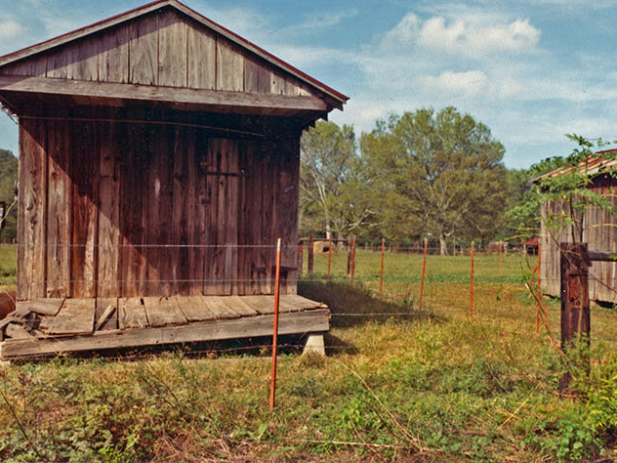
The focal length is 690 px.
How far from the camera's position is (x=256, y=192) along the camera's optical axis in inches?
425

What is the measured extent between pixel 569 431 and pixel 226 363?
483 cm

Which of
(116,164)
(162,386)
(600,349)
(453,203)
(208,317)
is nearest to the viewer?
(600,349)

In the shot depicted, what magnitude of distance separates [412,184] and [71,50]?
135ft

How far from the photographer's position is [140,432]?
5.71 meters

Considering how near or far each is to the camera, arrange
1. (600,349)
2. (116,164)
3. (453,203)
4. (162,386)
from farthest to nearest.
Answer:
1. (453,203)
2. (116,164)
3. (162,386)
4. (600,349)

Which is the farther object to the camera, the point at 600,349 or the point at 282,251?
the point at 282,251

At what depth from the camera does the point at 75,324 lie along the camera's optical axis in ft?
29.0

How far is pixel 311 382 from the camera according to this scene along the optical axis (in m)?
7.41

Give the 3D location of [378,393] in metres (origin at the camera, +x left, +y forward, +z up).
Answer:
(-0.69, 6.72, -1.57)

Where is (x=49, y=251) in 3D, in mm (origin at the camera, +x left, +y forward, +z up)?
(3485, 10593, -280)

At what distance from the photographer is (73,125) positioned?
34.6 ft

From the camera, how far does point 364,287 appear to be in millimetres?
17682

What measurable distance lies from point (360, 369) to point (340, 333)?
2.55m

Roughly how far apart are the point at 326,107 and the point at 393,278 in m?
10.4

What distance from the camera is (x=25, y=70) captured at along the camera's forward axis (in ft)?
30.2

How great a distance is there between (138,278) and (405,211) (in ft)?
131

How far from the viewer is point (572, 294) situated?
607 centimetres

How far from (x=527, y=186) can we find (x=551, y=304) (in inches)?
1940

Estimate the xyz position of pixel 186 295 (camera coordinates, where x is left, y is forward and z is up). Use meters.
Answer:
(1.69, 10.69, -0.94)

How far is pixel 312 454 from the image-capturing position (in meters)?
5.38

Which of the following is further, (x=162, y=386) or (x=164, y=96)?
(x=164, y=96)

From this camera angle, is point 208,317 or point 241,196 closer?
point 208,317
